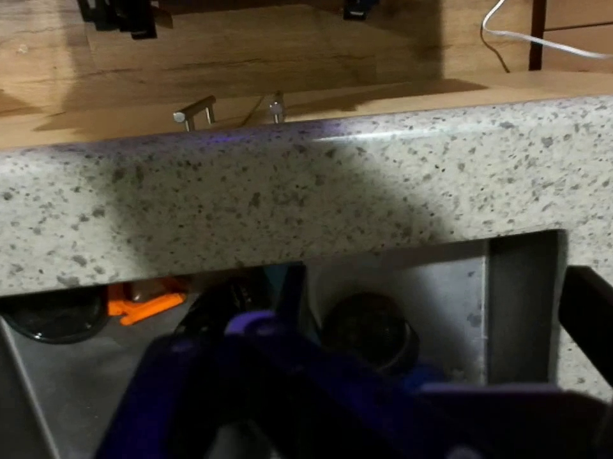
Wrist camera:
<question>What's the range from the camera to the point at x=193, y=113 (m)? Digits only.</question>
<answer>0.506</answer>
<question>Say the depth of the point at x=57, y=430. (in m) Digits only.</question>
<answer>0.571</answer>
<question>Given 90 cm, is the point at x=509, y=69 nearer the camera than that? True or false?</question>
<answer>false</answer>
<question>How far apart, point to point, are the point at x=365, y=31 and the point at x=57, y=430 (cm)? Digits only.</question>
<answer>100.3</answer>
